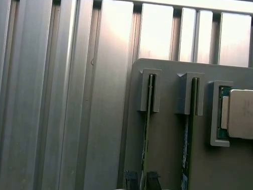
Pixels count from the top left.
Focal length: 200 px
Can you tell how far the silver processor at x=249, y=113 is from the camera? Measure in inches. Return JSON.
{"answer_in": 6.6}
Between the ram at x=146, y=132 and the point at x=197, y=30, which is further from where the shot was taken? Return JSON.
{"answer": "point at x=197, y=30"}
What's the camera depth reading for the point at x=29, y=159? Measure in inches. Return JSON.
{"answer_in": 7.3}
